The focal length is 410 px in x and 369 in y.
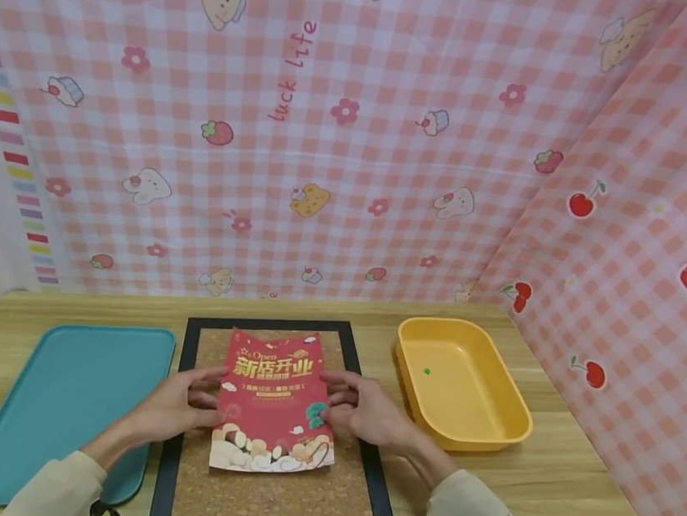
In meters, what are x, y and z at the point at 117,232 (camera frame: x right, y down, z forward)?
(-0.384, -0.050, 0.667)

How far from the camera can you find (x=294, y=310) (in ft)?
2.60

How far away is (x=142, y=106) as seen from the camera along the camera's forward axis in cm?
53.2

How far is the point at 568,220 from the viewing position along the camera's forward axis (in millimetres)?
724

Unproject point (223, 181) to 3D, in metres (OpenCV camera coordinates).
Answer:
(-0.189, -0.135, 0.638)

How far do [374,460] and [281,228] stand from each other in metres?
0.43

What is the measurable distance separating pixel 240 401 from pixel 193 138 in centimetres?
43.3

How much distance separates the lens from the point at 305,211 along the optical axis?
707mm

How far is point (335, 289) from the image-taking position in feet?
2.73

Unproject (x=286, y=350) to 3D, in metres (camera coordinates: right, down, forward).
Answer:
(-0.097, 0.175, 0.694)

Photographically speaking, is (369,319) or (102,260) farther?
(369,319)

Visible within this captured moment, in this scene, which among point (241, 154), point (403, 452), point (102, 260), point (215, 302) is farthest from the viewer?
point (215, 302)

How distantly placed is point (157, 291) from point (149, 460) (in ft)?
1.18

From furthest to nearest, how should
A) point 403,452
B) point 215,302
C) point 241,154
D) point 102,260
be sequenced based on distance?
point 215,302
point 102,260
point 241,154
point 403,452

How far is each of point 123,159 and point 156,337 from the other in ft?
1.08

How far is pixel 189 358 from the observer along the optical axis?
2.168 feet

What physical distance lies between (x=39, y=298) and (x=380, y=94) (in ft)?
2.36

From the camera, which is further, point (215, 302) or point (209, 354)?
point (215, 302)

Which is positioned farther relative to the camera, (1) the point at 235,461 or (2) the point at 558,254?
(2) the point at 558,254

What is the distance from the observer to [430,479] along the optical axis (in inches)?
19.25

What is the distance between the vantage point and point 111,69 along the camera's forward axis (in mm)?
493

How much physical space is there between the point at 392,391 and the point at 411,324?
147 mm

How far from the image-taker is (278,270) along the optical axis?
0.78 meters
